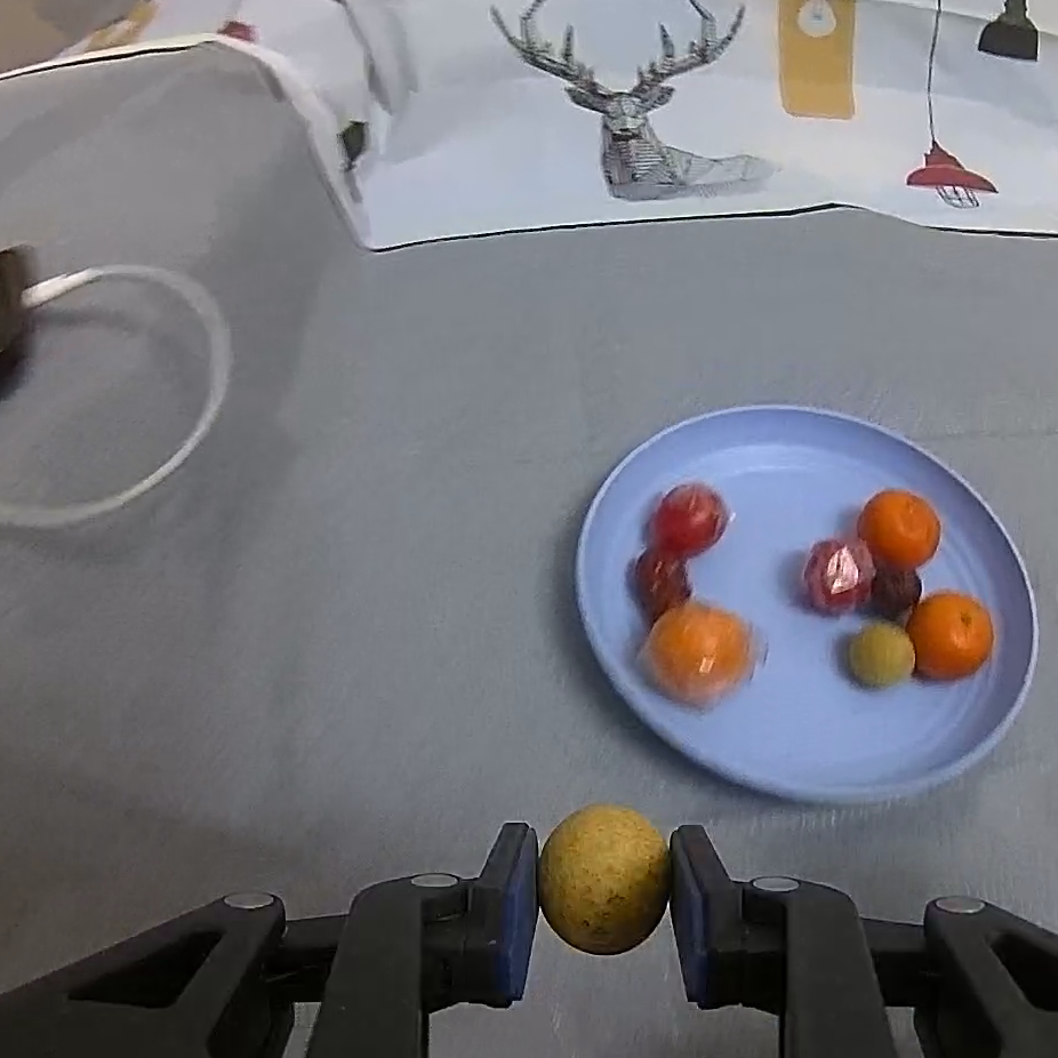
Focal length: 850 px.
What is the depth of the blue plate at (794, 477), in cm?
35.8
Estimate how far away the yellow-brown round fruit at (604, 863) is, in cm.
13.7
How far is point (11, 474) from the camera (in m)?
0.212
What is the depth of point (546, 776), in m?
0.320
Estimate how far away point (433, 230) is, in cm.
50.8
